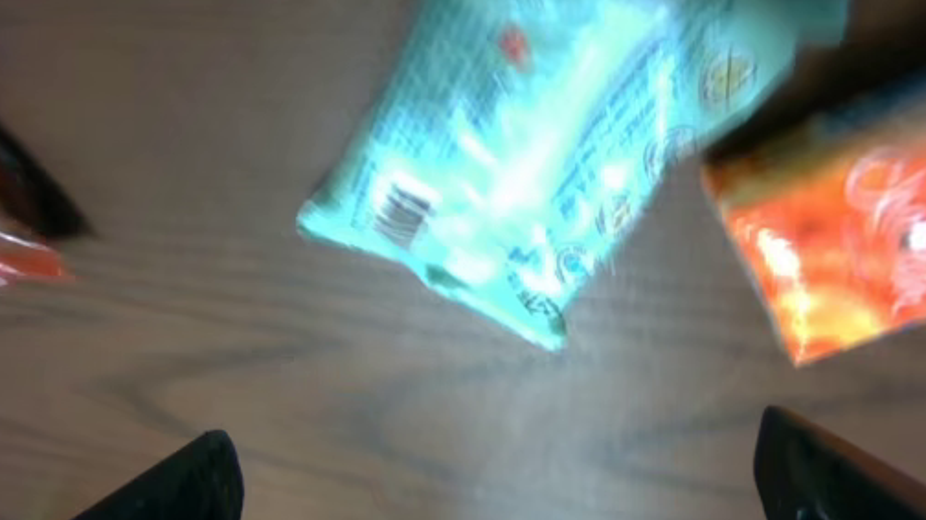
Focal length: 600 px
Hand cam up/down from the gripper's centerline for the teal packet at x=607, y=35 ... Up.
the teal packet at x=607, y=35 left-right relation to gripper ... Right.
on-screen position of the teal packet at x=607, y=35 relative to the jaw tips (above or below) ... Above.
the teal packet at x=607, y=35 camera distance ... 111 millimetres.
